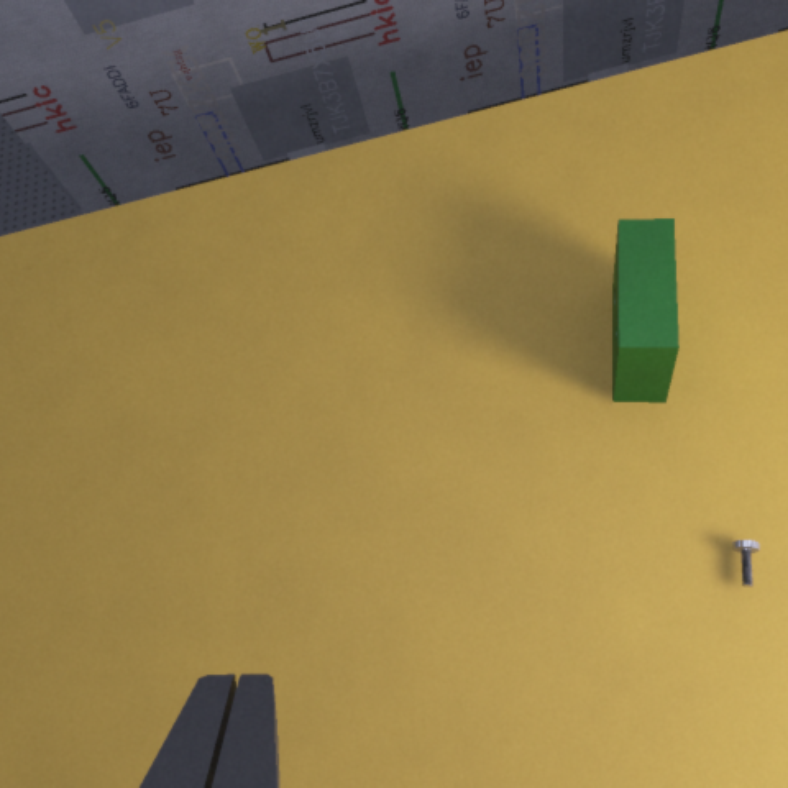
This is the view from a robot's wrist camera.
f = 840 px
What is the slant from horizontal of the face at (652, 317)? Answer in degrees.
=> 0
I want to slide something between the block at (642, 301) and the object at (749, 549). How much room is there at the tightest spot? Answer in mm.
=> 84
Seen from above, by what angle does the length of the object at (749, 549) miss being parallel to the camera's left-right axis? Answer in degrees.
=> 82
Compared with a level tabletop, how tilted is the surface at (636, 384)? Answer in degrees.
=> 90
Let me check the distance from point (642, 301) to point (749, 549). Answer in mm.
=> 133
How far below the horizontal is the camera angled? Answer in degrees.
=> 61
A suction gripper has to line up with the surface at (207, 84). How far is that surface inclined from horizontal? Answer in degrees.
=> 90
